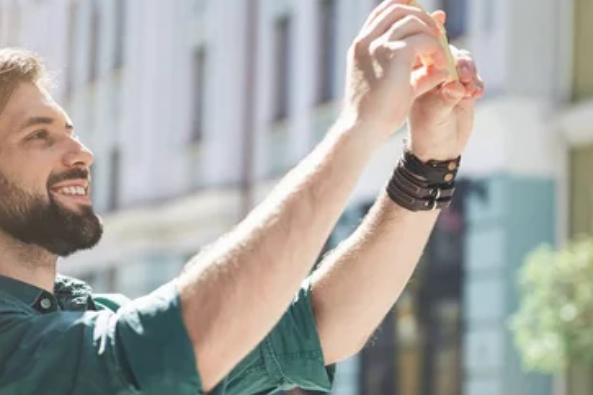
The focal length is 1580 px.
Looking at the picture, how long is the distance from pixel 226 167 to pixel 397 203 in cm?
2330

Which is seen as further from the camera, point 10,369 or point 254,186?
point 254,186

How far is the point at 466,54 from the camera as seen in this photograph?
221 centimetres

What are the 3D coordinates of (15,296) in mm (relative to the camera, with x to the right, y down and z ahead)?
(-379, 133, 2131)

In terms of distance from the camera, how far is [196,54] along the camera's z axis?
27560 millimetres

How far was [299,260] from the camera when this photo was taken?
1.72 m

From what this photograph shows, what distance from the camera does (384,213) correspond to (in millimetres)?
2322

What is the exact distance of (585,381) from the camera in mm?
17157

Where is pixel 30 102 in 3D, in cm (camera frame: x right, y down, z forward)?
(-37, -13, 222)

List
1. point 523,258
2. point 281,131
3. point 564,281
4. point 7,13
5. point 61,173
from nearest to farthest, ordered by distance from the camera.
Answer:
point 61,173 < point 564,281 < point 523,258 < point 281,131 < point 7,13

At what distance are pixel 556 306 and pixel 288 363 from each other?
41.1 feet

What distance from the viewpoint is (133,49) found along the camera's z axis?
95.9 ft

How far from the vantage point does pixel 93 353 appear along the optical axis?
1.75m

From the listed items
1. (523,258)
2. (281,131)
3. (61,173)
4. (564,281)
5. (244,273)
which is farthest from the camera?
(281,131)

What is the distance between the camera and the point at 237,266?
5.60 feet

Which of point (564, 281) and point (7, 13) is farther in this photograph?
point (7, 13)

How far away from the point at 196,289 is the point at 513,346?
650 inches

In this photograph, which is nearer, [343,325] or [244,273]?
[244,273]

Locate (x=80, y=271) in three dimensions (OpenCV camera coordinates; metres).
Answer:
(-4.37, 1.50, 32.00)

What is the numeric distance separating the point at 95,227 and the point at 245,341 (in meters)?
0.54

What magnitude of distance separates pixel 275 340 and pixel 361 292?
144mm

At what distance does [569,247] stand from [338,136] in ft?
46.6

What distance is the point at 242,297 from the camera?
5.58 feet
